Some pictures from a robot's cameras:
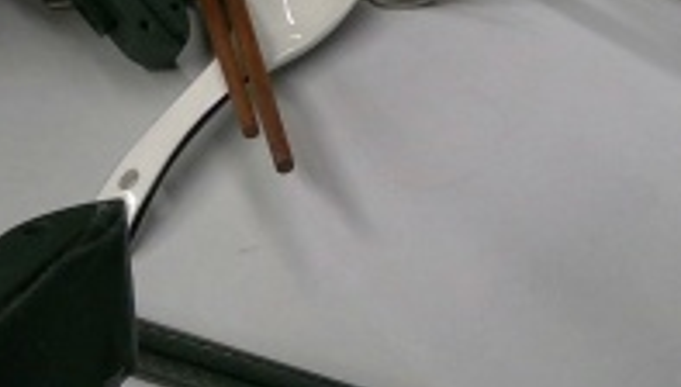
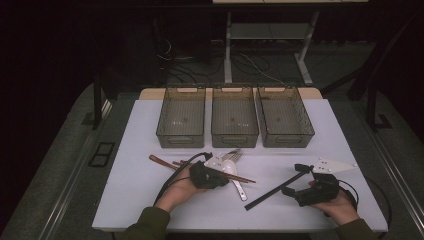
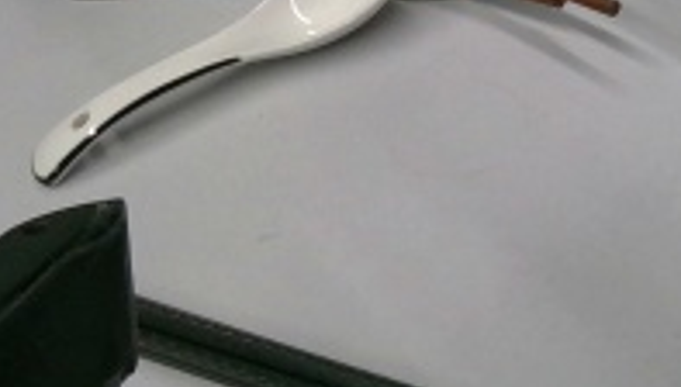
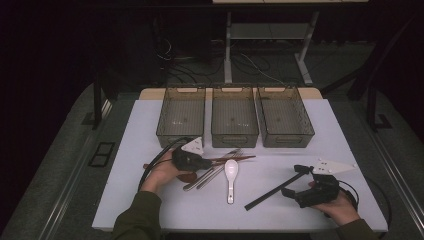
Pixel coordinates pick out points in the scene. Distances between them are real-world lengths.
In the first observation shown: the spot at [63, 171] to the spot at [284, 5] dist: 84 millimetres.
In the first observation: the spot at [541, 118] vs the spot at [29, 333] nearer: The spot at [29, 333].
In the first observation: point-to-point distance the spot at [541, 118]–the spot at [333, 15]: 72 millimetres.
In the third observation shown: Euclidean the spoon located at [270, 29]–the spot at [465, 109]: 69 millimetres.
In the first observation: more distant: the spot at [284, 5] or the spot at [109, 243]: The spot at [284, 5].
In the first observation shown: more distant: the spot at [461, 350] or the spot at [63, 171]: The spot at [63, 171].
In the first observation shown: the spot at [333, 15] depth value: 231 millimetres.
